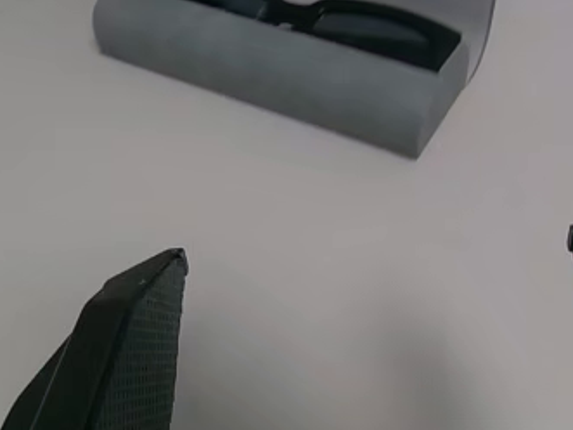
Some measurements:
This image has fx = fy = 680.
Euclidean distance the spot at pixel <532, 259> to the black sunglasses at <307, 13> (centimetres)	14.1
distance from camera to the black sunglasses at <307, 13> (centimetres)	29.0
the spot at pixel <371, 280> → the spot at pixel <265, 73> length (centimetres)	9.8
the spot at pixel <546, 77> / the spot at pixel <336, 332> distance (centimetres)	16.9
